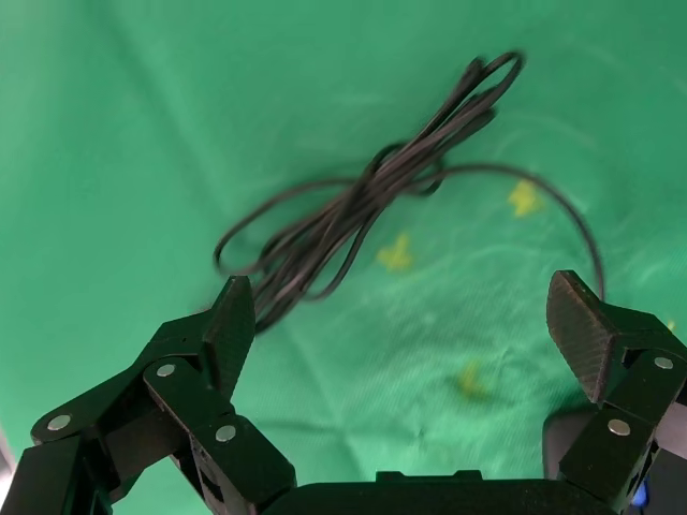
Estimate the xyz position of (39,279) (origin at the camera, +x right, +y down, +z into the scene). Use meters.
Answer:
(-0.138, 0.010, 0.219)

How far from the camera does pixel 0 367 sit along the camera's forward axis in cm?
22.7

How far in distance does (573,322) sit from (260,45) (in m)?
0.156

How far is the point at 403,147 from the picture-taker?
175mm

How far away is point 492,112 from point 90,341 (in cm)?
19.7

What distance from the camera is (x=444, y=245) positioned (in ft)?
0.589

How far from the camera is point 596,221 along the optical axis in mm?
168

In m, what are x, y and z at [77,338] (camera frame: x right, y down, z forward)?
(-0.120, 0.037, 0.217)

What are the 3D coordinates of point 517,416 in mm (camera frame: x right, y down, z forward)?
(68, 62, 178)

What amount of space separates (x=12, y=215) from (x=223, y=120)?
110mm

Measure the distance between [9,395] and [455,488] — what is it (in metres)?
0.239

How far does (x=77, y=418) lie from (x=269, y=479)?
0.141 feet

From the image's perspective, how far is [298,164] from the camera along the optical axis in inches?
7.48

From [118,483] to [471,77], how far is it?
6.48 inches

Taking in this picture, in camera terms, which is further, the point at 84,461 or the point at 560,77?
the point at 560,77

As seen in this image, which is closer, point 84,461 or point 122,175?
point 84,461

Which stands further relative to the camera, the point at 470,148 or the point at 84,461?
the point at 470,148

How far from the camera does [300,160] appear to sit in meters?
0.190

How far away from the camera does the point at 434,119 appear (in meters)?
0.175

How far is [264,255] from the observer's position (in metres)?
0.194

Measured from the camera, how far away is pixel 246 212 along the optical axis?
0.196 metres
